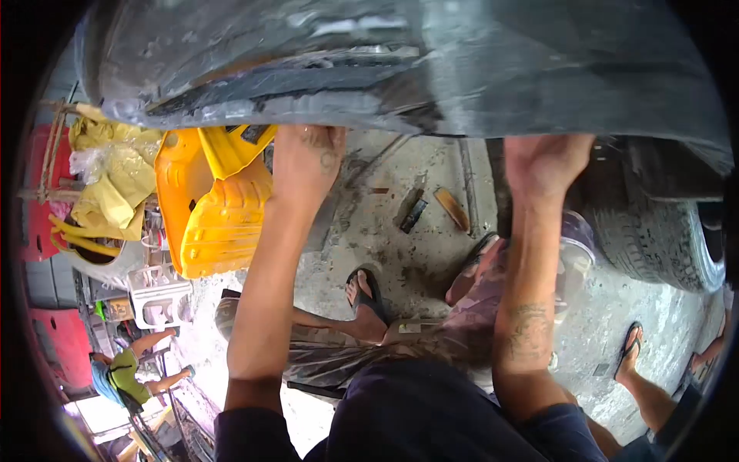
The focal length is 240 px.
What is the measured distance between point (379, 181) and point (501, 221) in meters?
0.572

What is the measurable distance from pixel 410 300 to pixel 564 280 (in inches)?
22.18

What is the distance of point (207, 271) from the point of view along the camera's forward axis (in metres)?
0.399

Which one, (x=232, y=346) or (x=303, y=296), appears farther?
(x=303, y=296)

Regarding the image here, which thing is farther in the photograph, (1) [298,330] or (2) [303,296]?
(2) [303,296]

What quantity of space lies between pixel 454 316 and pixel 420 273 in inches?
14.40

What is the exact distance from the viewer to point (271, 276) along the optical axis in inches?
8.71

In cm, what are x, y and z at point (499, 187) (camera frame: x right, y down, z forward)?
(13.9, -5.0, 24.9)

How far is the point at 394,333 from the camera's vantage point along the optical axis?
2.165 ft

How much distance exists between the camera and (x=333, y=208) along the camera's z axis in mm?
818

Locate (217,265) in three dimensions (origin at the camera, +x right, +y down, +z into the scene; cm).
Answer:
(-35.4, 7.8, 41.9)

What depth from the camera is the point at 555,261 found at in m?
0.192

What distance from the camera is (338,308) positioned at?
0.822 meters

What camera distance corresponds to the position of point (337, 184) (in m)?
0.813

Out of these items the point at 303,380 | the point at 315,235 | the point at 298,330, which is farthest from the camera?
the point at 315,235

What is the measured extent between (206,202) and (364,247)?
0.547 m

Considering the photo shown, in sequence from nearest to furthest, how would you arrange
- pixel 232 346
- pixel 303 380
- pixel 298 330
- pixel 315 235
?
pixel 232 346 < pixel 303 380 < pixel 298 330 < pixel 315 235

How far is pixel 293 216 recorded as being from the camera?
0.218 m

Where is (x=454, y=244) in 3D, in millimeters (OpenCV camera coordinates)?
(234, 46, 722)

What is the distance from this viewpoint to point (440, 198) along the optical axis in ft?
2.360

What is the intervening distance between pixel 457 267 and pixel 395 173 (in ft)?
1.199

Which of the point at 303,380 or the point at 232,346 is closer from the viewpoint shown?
the point at 232,346

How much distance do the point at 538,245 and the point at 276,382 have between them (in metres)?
0.343
